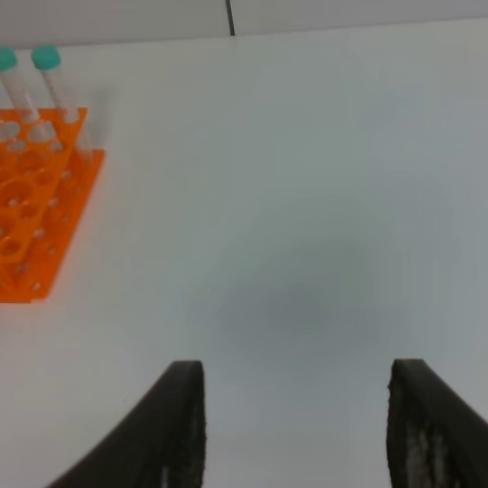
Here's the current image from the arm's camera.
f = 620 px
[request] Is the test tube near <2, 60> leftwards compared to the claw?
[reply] yes
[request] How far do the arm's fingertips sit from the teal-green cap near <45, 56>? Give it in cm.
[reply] About 42.6 cm straight-line.
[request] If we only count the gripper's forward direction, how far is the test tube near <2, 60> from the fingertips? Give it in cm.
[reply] 39.7 cm along the approach axis.
